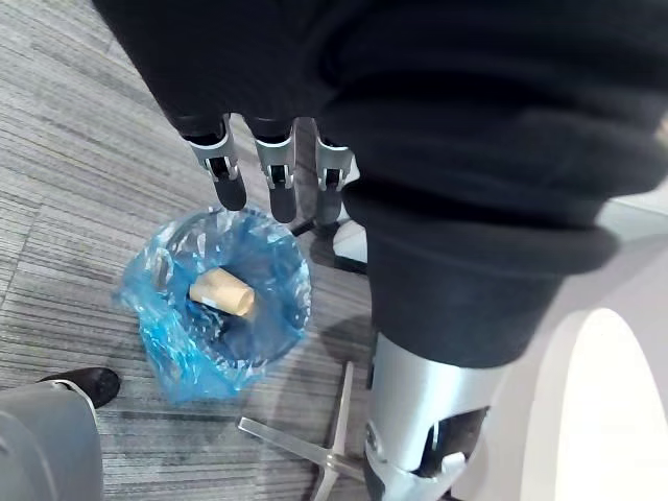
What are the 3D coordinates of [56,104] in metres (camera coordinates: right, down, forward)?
(-0.491, -0.268, 0.538)

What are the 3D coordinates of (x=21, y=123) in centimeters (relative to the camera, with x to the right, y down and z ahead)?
(-52.2, -22.3, 50.6)

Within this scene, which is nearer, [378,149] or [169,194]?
[378,149]

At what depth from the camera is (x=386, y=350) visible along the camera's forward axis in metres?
0.08

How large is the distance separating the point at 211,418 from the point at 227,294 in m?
0.27

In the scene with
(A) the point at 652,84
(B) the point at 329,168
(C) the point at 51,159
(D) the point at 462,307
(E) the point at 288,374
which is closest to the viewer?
(A) the point at 652,84

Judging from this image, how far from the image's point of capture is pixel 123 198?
57.3cm

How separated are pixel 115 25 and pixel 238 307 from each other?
20.20 inches

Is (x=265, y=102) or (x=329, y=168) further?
(x=329, y=168)

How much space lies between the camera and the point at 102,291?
21.05 inches

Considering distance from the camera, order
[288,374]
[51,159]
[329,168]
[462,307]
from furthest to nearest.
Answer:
[288,374]
[51,159]
[329,168]
[462,307]

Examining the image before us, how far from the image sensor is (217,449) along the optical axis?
0.61 m

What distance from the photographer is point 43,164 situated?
514 mm

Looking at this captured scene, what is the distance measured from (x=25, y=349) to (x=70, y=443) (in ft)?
1.36

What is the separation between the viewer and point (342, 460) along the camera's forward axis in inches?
26.59

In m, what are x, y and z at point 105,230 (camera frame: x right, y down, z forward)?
(-0.411, -0.053, 0.549)

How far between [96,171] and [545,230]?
0.70 meters

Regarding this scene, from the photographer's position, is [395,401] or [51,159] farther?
[51,159]

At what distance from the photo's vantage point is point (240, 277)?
0.57 metres

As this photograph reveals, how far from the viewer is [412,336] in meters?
0.07

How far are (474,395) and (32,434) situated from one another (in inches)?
8.76

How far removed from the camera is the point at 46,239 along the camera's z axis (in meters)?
0.50

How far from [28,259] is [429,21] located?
2.173 feet
